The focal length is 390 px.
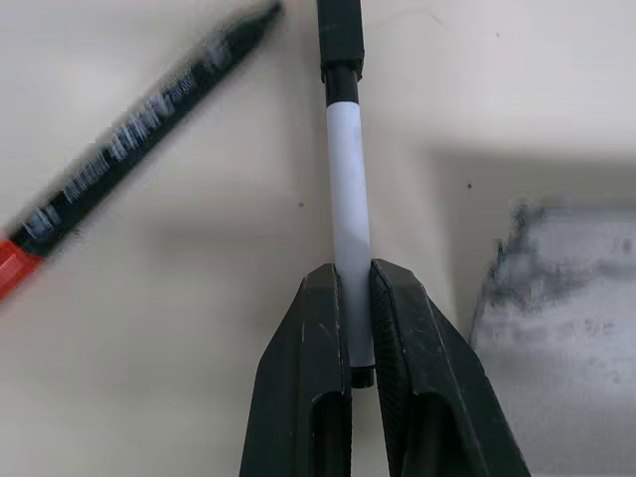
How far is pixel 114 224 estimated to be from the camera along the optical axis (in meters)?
0.101

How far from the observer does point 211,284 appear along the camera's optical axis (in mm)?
98

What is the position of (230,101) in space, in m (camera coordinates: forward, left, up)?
(0.107, 0.024, 0.038)

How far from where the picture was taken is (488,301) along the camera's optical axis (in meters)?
0.096

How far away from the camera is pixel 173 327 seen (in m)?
0.097

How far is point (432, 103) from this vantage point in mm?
106

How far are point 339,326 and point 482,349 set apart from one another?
0.145 ft

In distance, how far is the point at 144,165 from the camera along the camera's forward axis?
104 mm

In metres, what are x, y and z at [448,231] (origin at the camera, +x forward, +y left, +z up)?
(0.100, -0.033, 0.002)

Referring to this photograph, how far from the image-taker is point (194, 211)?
102 millimetres

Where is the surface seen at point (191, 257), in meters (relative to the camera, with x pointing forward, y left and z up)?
(0.100, 0.032, -0.005)

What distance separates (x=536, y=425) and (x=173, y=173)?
0.360 ft

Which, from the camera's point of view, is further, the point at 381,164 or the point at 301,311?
the point at 381,164

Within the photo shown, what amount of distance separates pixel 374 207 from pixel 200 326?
0.053 meters

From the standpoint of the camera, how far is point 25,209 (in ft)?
0.333

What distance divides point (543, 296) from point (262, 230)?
71 mm

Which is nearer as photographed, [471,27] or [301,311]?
[301,311]

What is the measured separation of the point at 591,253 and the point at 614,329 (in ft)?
0.063

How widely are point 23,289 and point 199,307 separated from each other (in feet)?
0.150

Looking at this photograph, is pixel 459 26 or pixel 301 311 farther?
pixel 459 26

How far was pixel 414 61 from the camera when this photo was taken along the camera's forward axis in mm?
108
